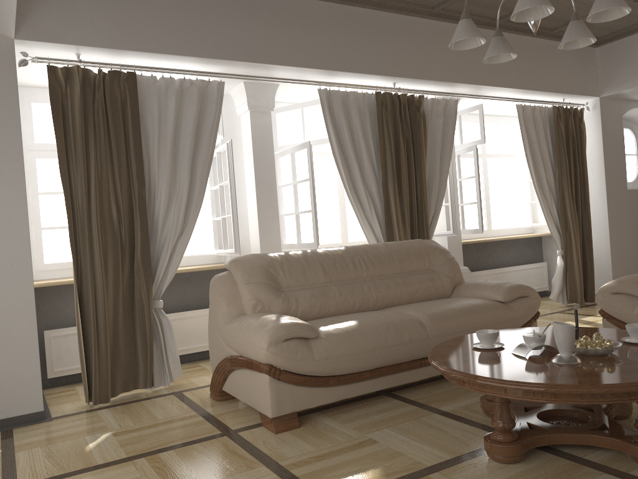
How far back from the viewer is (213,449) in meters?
2.65

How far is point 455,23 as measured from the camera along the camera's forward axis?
5137 mm

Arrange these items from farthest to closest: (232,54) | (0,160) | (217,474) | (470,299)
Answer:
(232,54) > (470,299) > (0,160) > (217,474)

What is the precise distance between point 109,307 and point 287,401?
150 centimetres

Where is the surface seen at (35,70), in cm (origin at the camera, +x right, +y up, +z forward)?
(-200, 119, 390)

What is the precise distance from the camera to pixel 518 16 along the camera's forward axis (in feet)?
7.48

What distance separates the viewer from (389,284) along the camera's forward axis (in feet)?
12.6

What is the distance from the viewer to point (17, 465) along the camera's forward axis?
2.65 meters

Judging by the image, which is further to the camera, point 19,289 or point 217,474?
point 19,289

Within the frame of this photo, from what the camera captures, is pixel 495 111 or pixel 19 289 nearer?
pixel 19 289

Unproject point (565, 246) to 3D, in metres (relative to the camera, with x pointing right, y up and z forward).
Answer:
(2.69, -0.07, 6.04)

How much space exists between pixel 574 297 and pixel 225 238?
3881 mm

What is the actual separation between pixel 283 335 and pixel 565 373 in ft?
4.37

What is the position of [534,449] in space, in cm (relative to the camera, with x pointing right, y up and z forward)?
(93, -90, 237)

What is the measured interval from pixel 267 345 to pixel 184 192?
5.38 ft

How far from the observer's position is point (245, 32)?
4.08m

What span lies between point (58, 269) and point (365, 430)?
9.31 ft

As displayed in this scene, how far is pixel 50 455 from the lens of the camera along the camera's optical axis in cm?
274

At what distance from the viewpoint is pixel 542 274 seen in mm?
6844

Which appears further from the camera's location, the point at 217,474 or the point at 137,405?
the point at 137,405

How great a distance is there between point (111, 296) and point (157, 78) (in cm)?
175

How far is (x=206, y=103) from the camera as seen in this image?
413cm

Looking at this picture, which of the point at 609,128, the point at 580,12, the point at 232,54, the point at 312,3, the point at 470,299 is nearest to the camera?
the point at 470,299
